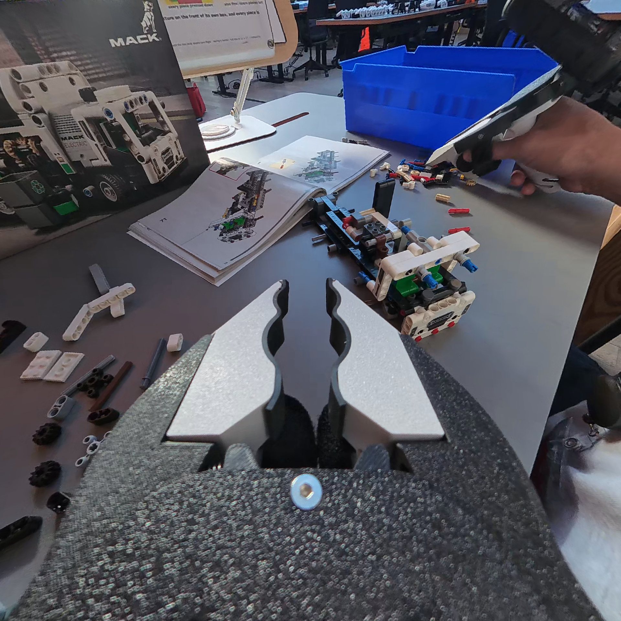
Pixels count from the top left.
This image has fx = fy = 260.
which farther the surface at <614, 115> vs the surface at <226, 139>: surface at <614, 115>
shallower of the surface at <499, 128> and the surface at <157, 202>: surface at <499, 128>
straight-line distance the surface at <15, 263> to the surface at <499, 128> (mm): 568
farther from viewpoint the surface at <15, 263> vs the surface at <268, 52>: surface at <268, 52>
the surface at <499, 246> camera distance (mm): 272
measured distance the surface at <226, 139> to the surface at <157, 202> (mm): 248
